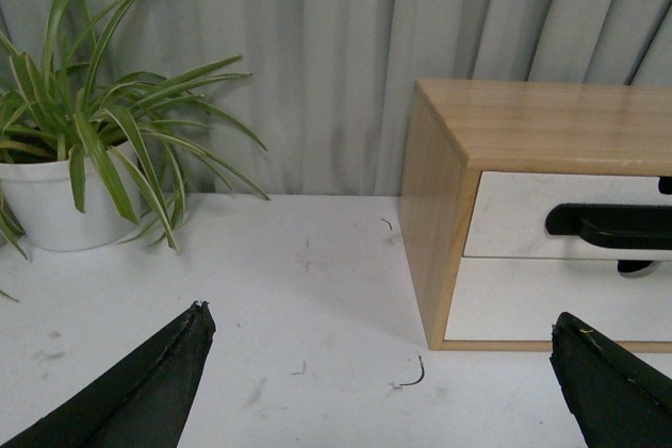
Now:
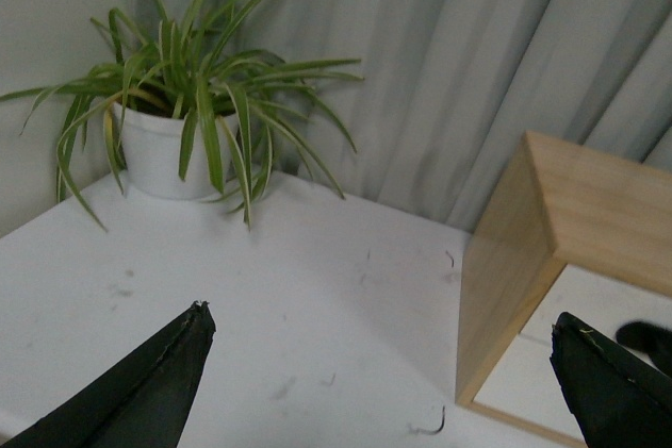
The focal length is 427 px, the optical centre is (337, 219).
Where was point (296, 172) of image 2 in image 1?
[214, 189]
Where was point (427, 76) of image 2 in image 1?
[310, 54]
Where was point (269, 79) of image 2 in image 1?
[155, 98]
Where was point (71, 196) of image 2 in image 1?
out of view
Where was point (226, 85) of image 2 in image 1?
[107, 111]
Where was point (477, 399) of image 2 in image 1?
[447, 337]
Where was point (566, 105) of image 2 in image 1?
[444, 48]
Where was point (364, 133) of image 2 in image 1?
[268, 128]
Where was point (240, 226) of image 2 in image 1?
[167, 254]
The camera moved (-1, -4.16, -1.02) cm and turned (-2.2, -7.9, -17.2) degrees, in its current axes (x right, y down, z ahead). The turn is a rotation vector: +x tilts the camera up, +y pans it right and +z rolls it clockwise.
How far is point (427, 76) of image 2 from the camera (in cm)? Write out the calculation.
Same point in image 1: (310, 54)
Lens distortion: small
With the camera's turn undone = (310, 54) rotated by (2.2, 7.9, 17.2) degrees = (422, 42)
Parallax in y = 42 − 76 = -34 px
Pixels from centre = 42 − 219 = -177 px
Depth = (focal length × move down − pixels from centre × move ahead) ÷ parallax = (427 × (-4.16) − (-177) × (-1.02)) ÷ (-34) = (-1776.32 − 180.54) ÷ (-34) = -1956.86 ÷ (-34) = 57.6 cm
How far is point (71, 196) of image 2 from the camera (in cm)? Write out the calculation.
Same point in image 1: out of view, so can't triangulate
Depth by eye ≈ 56.4 cm
